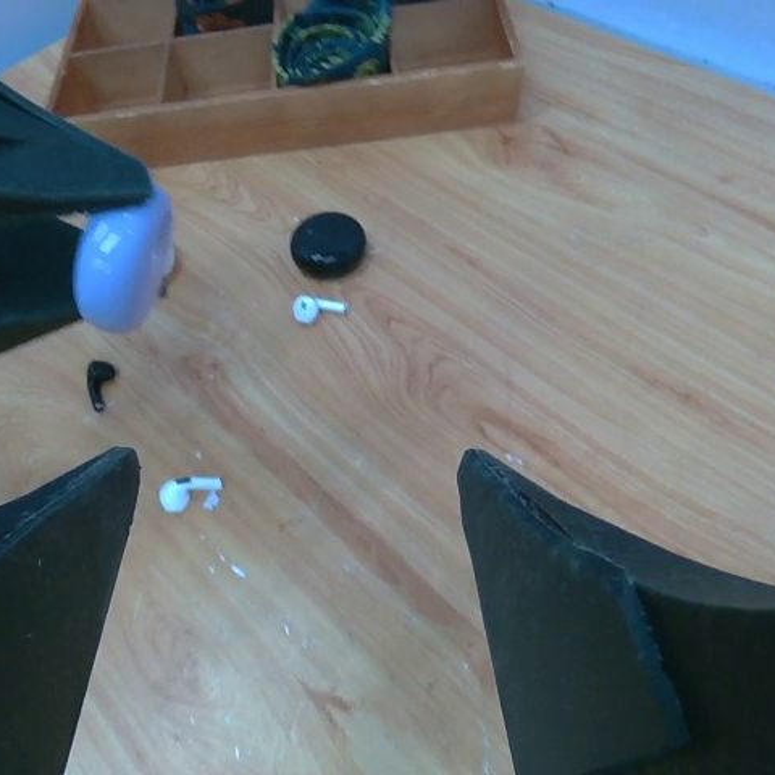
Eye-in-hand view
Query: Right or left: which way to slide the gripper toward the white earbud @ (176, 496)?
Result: left
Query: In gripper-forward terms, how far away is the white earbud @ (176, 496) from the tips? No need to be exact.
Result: 3 in
